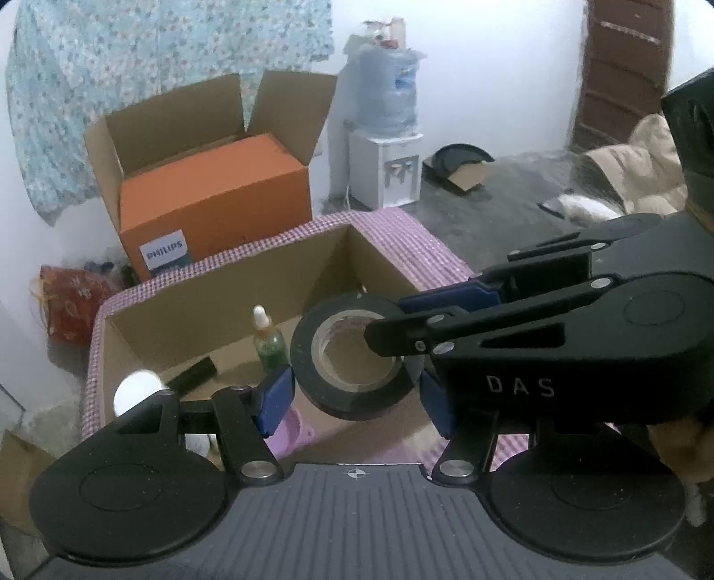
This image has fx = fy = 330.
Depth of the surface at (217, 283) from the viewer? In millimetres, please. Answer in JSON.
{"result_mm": 339}
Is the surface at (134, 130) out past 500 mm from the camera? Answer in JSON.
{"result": true}
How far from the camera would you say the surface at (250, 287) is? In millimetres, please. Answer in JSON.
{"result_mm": 363}
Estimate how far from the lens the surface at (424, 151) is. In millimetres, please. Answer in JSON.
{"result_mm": 1739}
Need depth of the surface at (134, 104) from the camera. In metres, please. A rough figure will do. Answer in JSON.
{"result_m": 0.65}
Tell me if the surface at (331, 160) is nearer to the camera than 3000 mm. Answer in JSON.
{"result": true}
